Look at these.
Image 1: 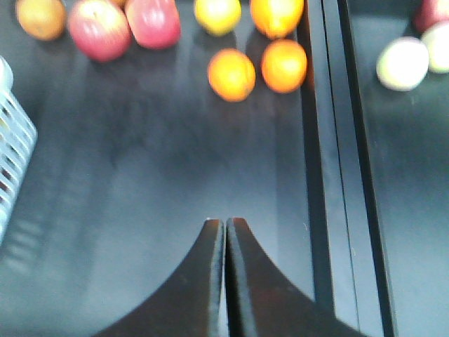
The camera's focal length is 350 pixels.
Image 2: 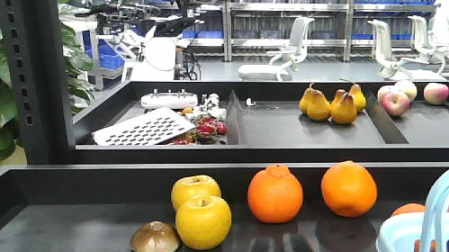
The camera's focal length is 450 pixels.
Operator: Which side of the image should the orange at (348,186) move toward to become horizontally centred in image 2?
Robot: Left.
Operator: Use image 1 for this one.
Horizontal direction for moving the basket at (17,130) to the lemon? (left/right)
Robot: Right.
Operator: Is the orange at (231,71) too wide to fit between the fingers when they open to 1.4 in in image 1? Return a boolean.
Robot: True
